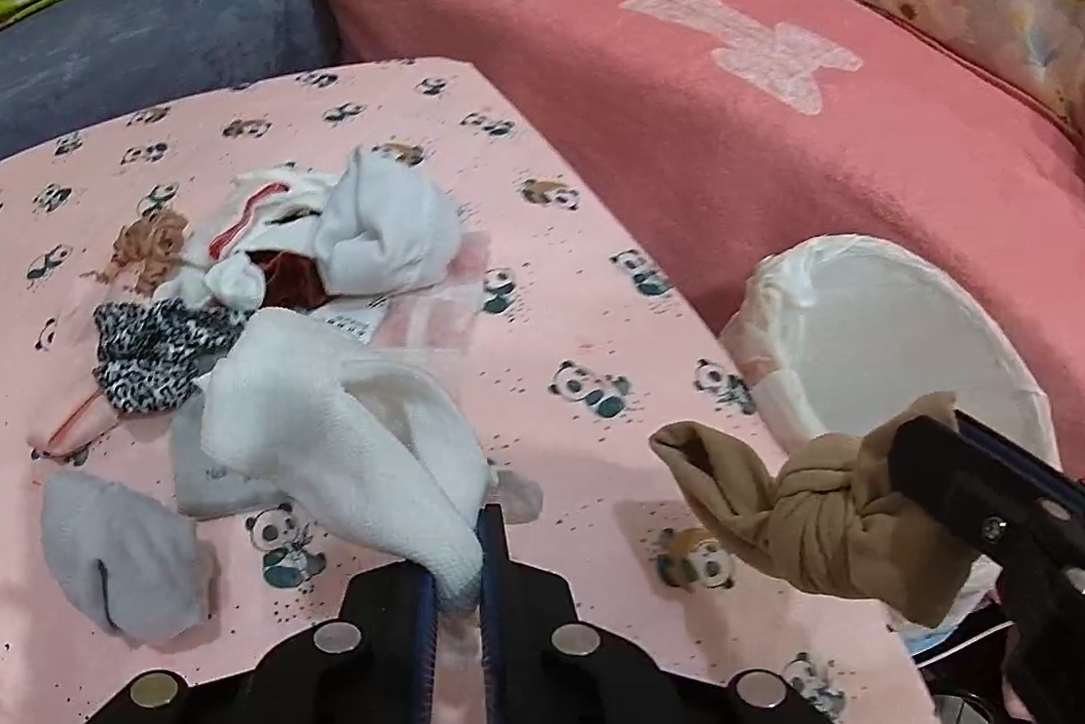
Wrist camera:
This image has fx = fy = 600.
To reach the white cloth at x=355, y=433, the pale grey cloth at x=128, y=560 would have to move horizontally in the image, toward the right.
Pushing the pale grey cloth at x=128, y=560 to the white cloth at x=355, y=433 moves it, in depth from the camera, closer
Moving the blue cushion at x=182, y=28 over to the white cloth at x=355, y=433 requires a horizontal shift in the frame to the right.
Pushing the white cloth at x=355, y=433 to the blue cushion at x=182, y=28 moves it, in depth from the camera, farther
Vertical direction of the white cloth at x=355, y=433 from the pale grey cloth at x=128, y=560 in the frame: up
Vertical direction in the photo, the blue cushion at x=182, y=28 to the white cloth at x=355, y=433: down.
